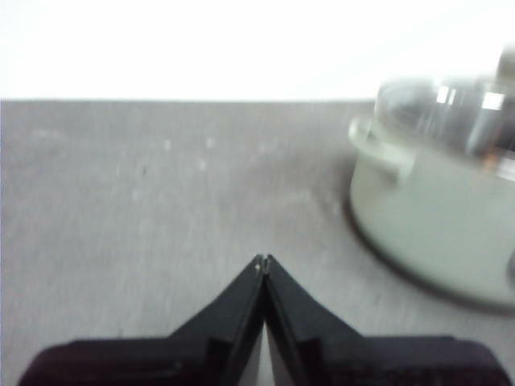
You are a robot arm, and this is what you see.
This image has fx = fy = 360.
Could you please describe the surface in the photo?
It is a flat, grey surface with lighter speckles or marks.
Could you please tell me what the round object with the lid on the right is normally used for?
Cooking food
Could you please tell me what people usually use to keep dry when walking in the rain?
An umbrella or raincoat
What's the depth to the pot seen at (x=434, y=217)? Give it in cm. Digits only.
30.1
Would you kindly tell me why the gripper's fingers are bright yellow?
The gripper's fingers are actually black, not bright yellow.
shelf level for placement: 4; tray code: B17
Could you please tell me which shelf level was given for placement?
Level 4
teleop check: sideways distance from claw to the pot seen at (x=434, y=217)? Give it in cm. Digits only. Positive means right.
14.1
